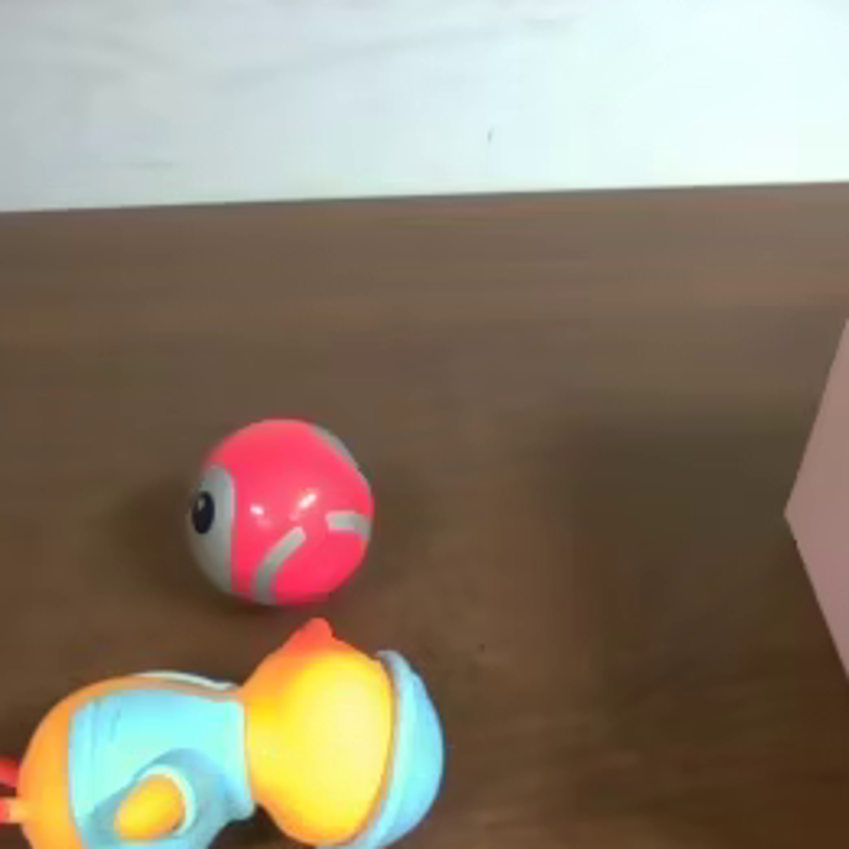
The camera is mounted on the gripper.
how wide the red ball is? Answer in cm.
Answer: about 5.4 centimetres
